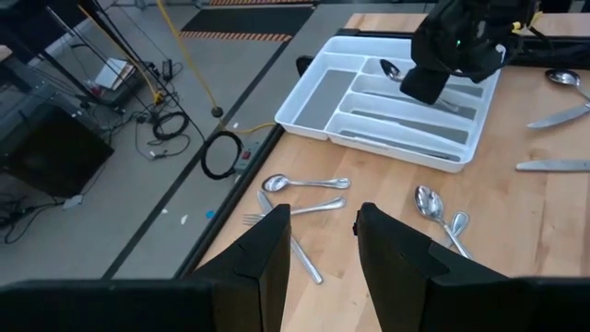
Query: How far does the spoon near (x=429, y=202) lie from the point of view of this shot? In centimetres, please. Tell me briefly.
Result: 47.5 cm, roughly.
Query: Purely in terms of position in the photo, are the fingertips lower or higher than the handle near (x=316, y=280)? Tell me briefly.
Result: In the photo, the fingertips appear higher than the handle near (x=316, y=280).
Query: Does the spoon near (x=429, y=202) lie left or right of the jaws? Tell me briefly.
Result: Right, judging by the image.
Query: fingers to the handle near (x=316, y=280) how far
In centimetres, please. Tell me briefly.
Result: About 39.3 cm straight-line.
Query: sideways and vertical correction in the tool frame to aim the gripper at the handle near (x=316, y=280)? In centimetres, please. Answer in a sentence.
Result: The gripper should go 1.9 cm right and 27.1 cm down.
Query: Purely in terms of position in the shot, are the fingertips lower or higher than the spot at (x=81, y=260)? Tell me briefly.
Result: The fingertips are higher in the shot.
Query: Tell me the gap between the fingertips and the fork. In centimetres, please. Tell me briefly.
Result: 43.5 cm in a straight line.
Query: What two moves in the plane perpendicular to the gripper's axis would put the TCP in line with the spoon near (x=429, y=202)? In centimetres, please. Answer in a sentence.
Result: The in-plane displacement from the gripper axis to the spoon near (x=429, y=202) amounts to 19.9 cm right and 15.7 cm down.
